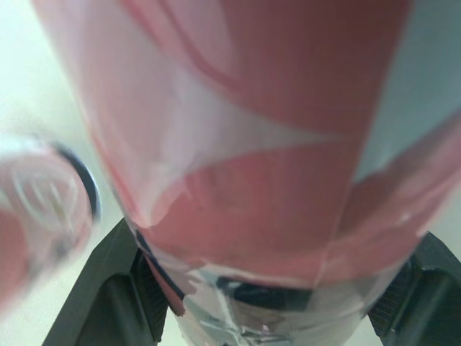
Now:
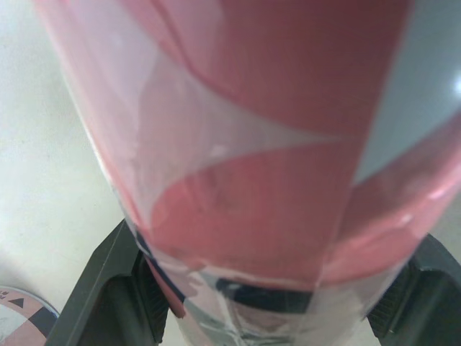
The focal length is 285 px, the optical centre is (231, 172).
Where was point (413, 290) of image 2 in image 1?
on the gripper
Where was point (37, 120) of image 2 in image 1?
out of view
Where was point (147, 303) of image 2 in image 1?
on the gripper
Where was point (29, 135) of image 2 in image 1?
out of view
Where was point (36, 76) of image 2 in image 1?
out of view
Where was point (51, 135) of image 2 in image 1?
out of view
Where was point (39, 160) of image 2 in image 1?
out of view
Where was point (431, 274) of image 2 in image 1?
on the gripper
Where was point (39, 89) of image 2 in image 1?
out of view
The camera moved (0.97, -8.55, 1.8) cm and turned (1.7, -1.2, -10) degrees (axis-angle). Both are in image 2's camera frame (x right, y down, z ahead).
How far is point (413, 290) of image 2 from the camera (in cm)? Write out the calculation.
Match in image 1: it moves with the camera, so can't triangulate
Depth by eye ≈ 6.4 cm
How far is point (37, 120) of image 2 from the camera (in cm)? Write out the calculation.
Match in image 1: out of view, so can't triangulate
Depth by eye ≈ 11.2 cm
